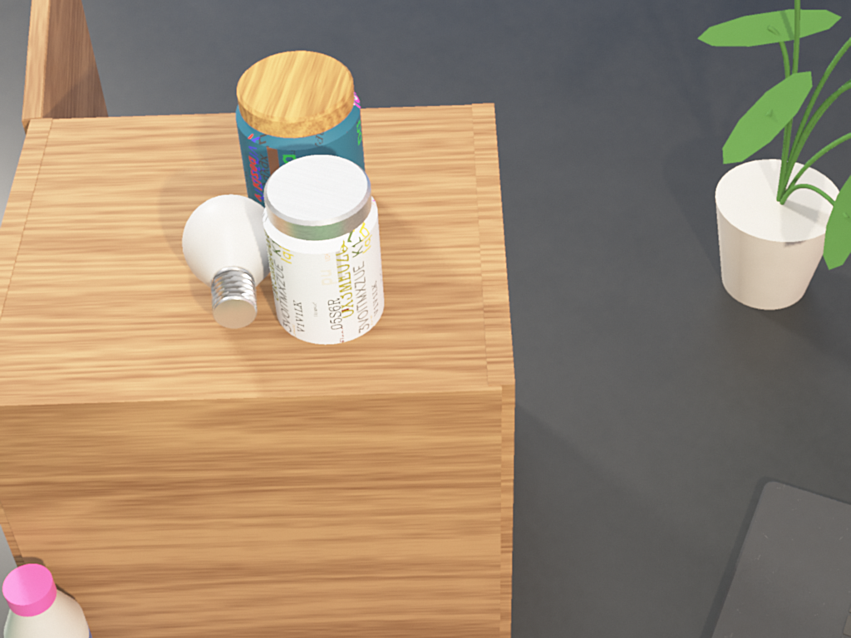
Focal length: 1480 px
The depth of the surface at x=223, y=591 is 962 millimeters.
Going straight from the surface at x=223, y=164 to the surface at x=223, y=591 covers 278 millimeters.
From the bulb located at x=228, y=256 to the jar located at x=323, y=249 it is 75 millimeters.
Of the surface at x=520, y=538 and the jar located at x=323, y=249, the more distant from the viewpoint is the surface at x=520, y=538.
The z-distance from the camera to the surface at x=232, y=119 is 1003 millimeters.
